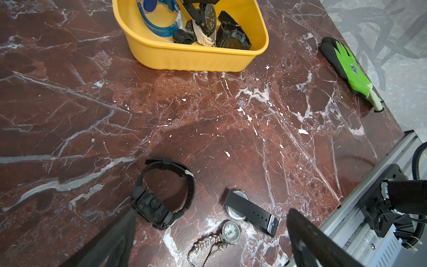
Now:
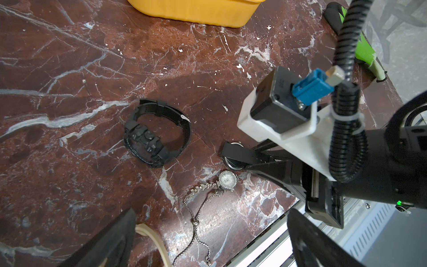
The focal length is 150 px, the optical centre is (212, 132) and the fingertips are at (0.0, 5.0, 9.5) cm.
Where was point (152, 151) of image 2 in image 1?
[158, 219]
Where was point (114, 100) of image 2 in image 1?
[121, 156]
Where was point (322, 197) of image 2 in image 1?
out of view
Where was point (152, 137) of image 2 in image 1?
[158, 206]
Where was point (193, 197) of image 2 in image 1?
[197, 252]
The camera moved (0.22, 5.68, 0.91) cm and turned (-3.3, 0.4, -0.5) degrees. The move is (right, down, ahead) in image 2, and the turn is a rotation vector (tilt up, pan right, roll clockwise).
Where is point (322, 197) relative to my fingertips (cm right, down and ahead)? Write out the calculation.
Same point in image 1: out of view, so can't triangulate
Estimated depth ≈ 11.8 cm
Right of the camera ≈ 8.7 cm
Down from the camera ≈ 4.8 cm
Offset = (right, down, depth) − fingertips = (8.7, 4.8, 11.8) − (0.0, 5.0, 9.5) = (8.7, -0.2, 2.3) cm
Would closing now pinch that exact spot? no
